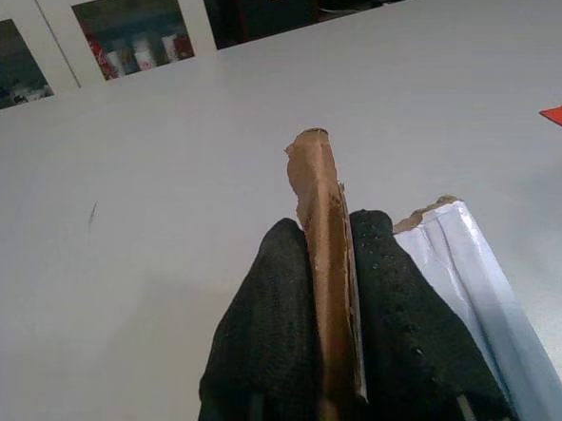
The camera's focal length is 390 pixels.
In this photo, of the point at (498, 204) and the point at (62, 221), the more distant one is the point at (62, 221).
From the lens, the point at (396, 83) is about 37.3 cm away.
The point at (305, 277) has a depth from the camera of 7.1 cm.
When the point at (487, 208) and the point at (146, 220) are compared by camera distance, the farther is the point at (146, 220).
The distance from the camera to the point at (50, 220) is 28.3 cm.
